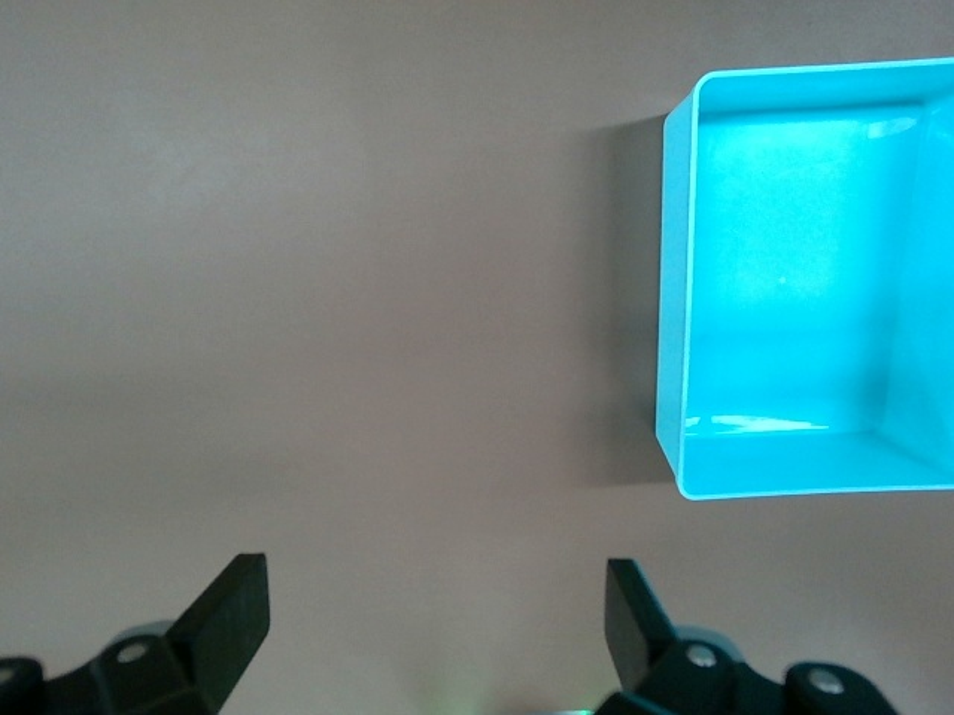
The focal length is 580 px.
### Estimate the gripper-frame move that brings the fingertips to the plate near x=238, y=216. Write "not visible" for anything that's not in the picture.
not visible

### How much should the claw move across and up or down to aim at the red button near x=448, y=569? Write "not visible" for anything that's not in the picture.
not visible

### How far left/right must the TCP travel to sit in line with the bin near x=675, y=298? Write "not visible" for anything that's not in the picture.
Close to 154 millimeters to the right.

